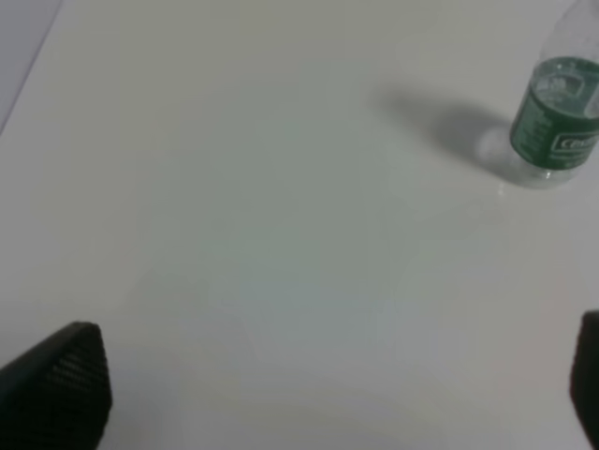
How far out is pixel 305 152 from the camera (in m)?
0.446

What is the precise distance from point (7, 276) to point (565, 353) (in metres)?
0.357

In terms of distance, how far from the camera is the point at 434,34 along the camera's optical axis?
540 mm

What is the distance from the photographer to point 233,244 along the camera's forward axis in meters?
0.394

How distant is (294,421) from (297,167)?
0.195 metres

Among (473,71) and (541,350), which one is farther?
(473,71)

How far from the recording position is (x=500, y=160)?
44.0 centimetres

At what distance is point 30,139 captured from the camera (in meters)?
0.455

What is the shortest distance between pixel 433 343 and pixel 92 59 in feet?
1.275

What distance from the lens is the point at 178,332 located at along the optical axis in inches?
13.89

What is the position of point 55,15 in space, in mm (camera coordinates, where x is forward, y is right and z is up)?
(559, -243, 208)

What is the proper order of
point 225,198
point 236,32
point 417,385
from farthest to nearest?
point 236,32, point 225,198, point 417,385

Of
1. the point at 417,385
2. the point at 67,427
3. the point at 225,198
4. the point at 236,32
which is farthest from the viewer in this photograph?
the point at 236,32

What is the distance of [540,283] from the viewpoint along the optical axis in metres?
0.377

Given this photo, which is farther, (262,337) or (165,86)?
(165,86)

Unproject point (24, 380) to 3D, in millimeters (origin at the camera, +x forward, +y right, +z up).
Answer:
(95, -46, -25)

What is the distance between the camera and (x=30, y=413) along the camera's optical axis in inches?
3.72

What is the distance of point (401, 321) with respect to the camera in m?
0.359

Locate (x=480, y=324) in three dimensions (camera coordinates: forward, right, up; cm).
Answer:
(35.9, 11.1, -6.0)

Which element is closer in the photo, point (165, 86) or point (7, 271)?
point (7, 271)

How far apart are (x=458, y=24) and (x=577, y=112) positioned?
0.805ft

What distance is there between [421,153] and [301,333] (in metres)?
0.181

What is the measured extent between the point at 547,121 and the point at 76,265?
316 millimetres
